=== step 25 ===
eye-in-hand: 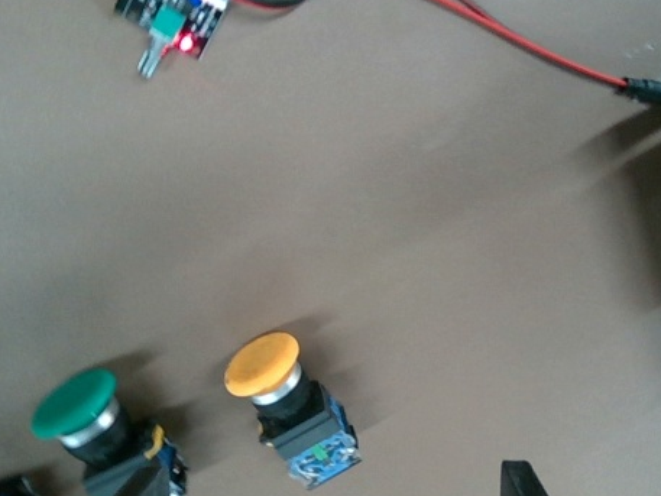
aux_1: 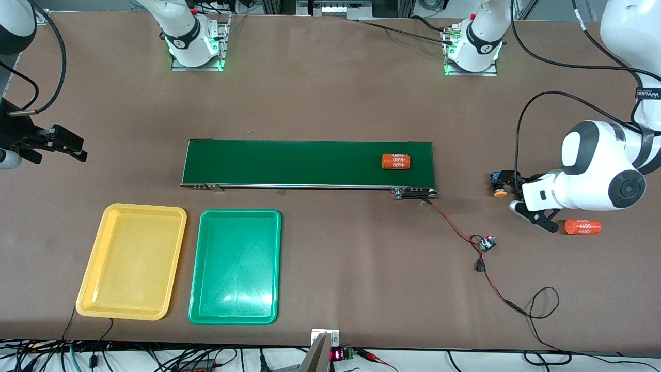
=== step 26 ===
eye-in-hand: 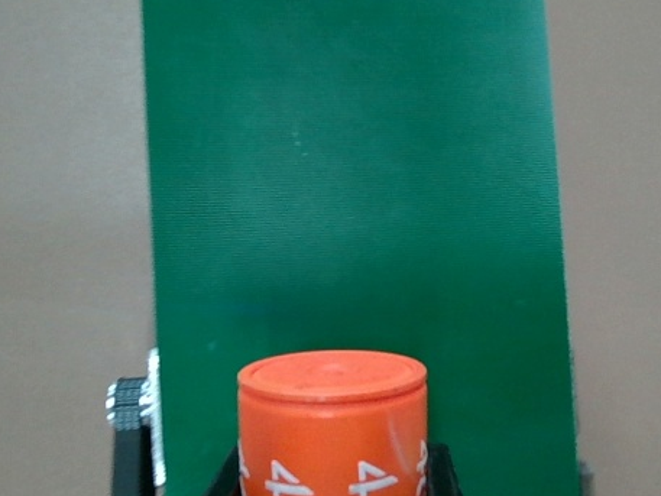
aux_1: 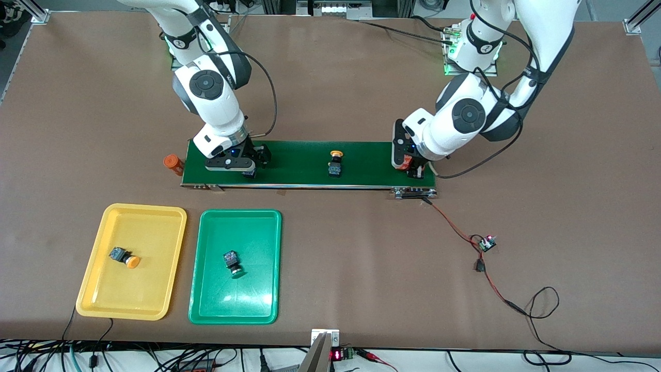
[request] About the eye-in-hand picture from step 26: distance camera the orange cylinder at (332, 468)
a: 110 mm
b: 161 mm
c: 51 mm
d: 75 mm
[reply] a: 110 mm
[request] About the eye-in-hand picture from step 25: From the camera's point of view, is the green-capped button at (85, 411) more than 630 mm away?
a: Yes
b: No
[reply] b: No
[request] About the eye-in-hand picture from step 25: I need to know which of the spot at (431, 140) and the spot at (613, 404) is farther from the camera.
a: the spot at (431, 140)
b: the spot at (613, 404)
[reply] b: the spot at (613, 404)
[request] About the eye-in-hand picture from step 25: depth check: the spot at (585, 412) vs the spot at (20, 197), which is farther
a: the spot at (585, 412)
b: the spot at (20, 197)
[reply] a: the spot at (585, 412)
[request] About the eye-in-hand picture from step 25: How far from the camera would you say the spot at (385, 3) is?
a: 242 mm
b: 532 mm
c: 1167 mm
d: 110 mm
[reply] a: 242 mm
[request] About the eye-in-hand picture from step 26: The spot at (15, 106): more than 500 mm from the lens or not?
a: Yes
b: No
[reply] b: No
